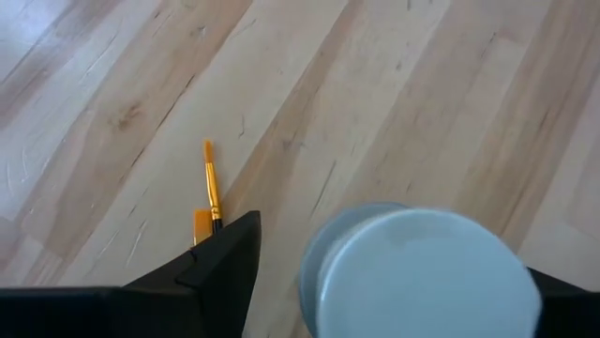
How far is the thin orange-handled brush at pixel (210, 192) from where the fingertips are?
1. 2 in
2. 4 in
-> 1.
How far is the small white-capped paint bottle at pixel (418, 272) from where the fingertips are? A rough figure will do.
-> 2 in.
